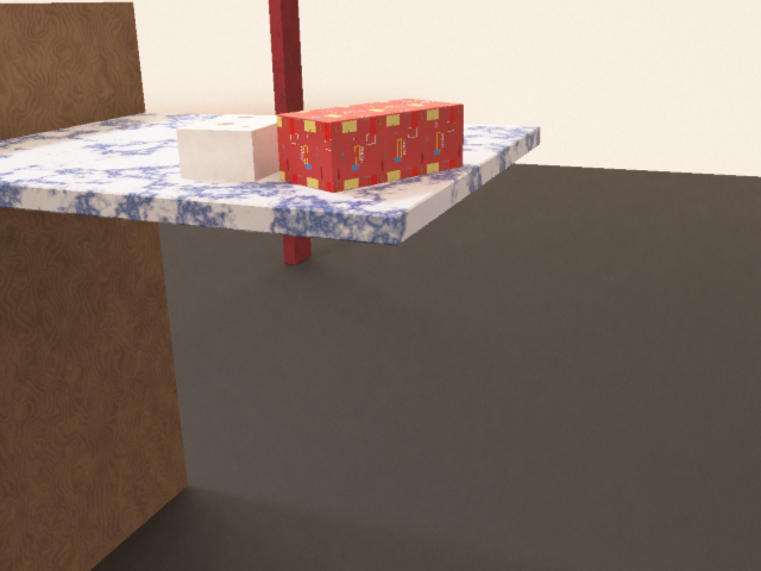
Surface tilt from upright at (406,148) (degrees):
0 degrees
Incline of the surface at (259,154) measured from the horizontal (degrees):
90 degrees
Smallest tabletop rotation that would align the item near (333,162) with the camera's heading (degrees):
49 degrees
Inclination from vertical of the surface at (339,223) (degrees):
0 degrees
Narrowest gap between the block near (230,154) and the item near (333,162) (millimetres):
25 millimetres
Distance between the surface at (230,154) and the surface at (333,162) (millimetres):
143 millimetres
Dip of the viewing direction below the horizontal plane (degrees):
19 degrees
